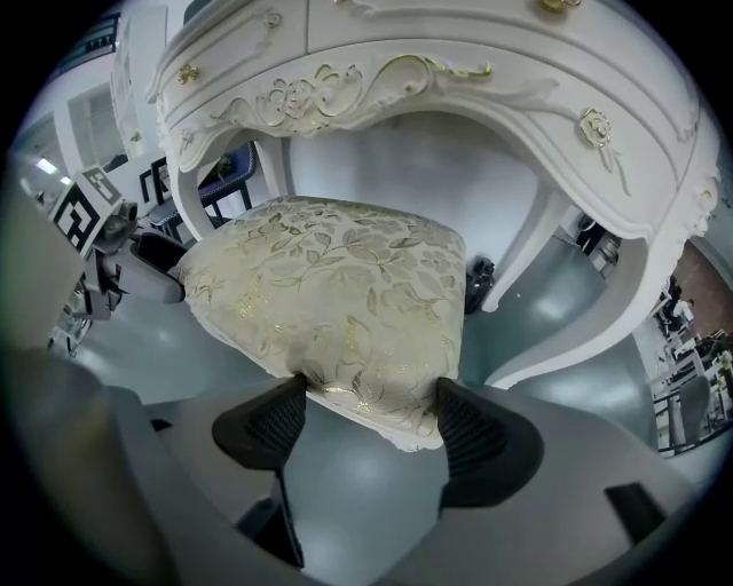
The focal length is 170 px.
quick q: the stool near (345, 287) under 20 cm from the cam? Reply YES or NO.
YES
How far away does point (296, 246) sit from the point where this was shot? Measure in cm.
12.6
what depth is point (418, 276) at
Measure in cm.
11.5
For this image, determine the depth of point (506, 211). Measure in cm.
41.8
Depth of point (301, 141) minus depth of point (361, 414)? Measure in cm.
40.7
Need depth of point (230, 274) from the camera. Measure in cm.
11.6
